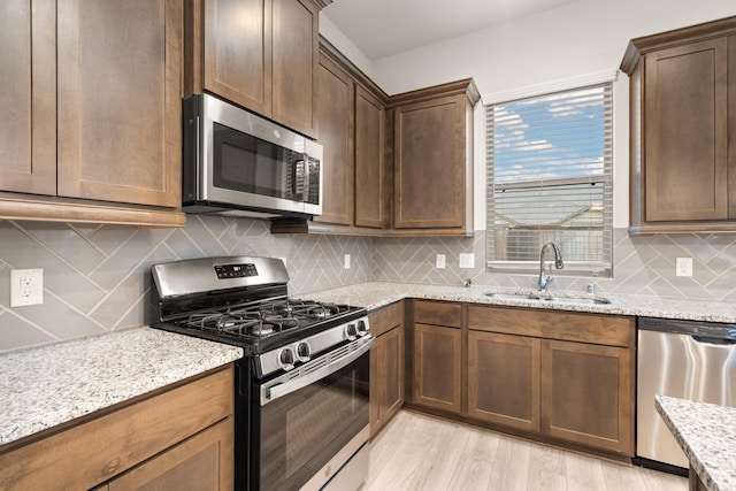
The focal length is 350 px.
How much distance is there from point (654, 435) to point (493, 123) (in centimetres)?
237

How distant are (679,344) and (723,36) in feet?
5.68

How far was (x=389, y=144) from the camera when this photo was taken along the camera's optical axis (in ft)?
9.70

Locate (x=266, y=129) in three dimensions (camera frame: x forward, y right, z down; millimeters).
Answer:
(1636, -473, -539)

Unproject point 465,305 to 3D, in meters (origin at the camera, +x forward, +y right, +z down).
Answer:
(2.43, 0.67, 0.41)

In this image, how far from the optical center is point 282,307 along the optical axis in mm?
1839

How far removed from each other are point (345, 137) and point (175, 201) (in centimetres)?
138

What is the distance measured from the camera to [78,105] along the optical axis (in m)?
1.04

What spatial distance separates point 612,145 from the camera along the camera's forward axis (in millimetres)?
2559

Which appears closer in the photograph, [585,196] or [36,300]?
[36,300]

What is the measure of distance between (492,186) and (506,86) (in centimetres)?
82

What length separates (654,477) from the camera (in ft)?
6.34

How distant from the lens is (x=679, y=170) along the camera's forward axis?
2.06m

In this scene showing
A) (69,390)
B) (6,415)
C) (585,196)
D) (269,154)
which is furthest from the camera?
(585,196)

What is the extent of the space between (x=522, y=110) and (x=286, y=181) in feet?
6.99

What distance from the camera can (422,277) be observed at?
10.4 ft

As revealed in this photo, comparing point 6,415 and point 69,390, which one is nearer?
point 6,415

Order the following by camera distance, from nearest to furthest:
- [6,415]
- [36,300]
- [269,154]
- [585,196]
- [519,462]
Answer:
[6,415] < [36,300] < [269,154] < [519,462] < [585,196]

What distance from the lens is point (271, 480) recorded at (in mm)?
1240

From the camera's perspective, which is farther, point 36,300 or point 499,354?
point 499,354

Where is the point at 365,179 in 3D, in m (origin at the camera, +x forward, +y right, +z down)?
(2.68, -0.02, -0.50)

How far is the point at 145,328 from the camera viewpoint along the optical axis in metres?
1.49

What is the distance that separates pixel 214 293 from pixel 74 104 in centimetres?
96
